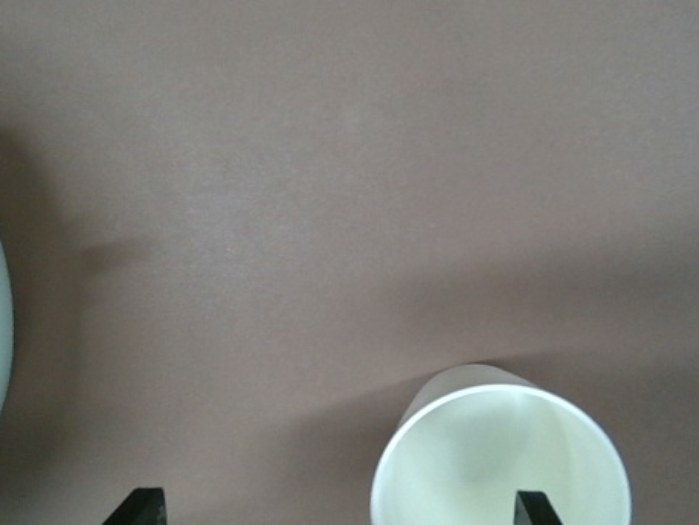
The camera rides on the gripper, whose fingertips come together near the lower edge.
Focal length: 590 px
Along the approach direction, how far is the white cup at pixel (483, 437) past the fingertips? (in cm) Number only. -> 9.3
